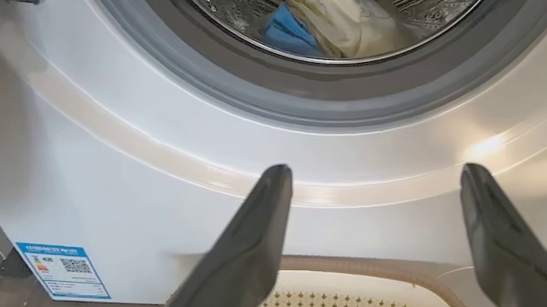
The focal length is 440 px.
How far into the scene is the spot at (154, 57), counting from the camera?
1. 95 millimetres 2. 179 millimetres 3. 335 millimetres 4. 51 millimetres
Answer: 3.
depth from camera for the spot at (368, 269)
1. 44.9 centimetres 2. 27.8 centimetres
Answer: 1.
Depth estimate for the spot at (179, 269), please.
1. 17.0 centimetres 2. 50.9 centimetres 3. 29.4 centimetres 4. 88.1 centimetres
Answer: 2.
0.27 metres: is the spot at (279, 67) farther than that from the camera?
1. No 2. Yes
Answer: 2.
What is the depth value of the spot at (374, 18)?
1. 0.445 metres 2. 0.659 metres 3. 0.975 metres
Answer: 1.
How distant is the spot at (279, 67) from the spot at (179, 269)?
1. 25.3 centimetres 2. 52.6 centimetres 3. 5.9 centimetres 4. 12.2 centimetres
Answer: 1.
